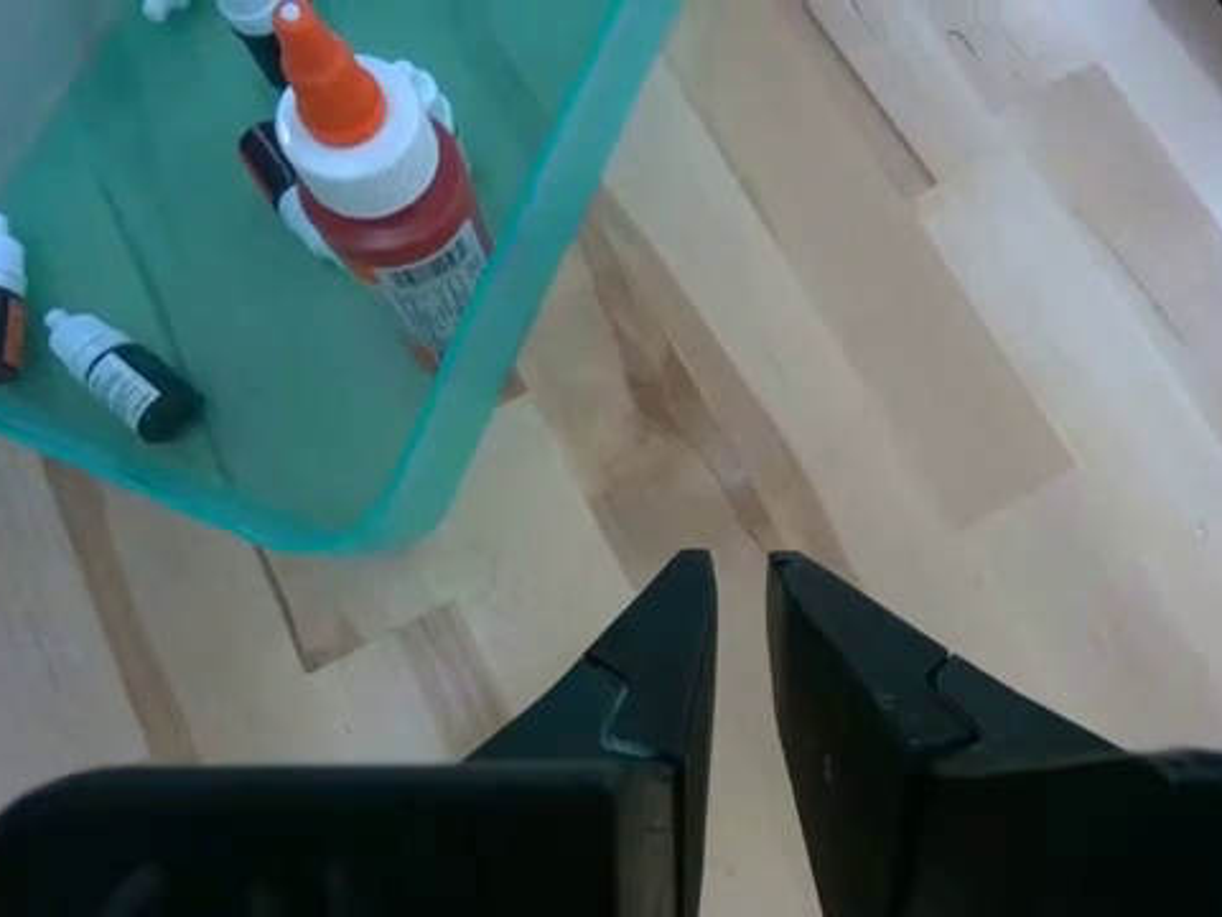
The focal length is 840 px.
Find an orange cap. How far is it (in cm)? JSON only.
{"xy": [337, 87], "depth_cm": 14.5}
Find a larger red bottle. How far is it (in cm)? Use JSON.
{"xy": [388, 194], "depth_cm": 15.7}
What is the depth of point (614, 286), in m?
0.25
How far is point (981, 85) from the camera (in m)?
0.28
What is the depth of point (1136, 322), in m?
0.26
